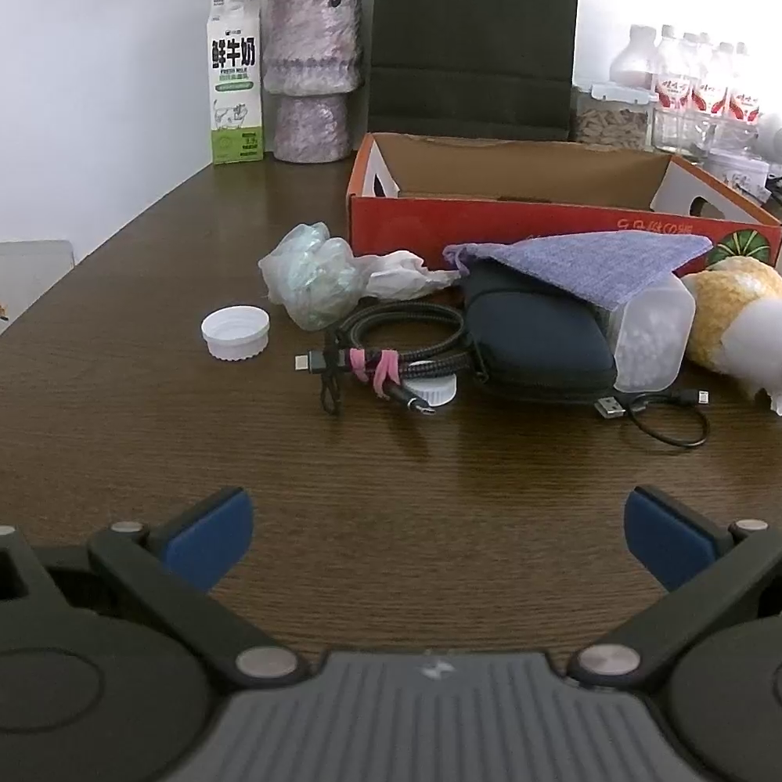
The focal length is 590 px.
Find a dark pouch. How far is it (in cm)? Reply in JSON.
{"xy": [542, 347], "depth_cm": 26.4}
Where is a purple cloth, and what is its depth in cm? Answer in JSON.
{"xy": [603, 270], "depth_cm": 29.1}
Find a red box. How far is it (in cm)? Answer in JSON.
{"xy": [412, 203], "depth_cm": 37.0}
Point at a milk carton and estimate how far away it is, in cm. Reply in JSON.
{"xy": [233, 16], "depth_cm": 64.7}
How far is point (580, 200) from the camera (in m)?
0.61
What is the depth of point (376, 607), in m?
0.20
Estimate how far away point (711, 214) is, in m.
0.50
